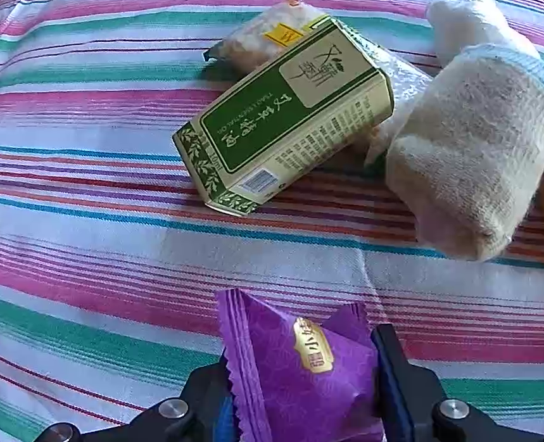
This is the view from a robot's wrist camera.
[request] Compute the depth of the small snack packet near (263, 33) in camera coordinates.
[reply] 6.7 inches.
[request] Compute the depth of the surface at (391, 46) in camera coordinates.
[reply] 7.2 inches.
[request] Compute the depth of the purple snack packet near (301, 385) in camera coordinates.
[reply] 3.5 inches.
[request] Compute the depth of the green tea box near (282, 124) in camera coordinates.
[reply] 4.8 inches.
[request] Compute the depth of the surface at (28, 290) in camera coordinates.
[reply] 5.9 inches.
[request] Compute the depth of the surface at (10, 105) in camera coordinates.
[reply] 7.9 inches.
